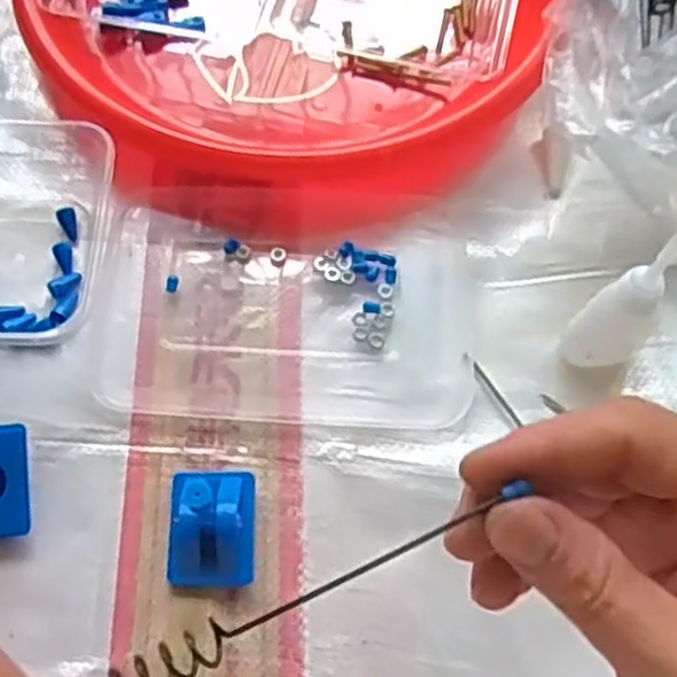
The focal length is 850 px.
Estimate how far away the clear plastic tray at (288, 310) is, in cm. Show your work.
Edge pixels: (103, 310), (469, 336)
True size ~ 17.2 cm
Apparent size = sqrt((469 - 103)**2 + (336 - 310)**2) = 367 px
Depth = focal length * true size / apparent size = 850 * 17.2 / 367 = 39.8 cm
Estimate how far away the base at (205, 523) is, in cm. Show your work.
Edge pixels: (211, 472), (211, 589)
True size ~ 4.7 cm
Apparent size = 589 - 472 = 117 px
Depth = focal length * true size / apparent size = 850 * 4.7 / 117 = 34.1 cm
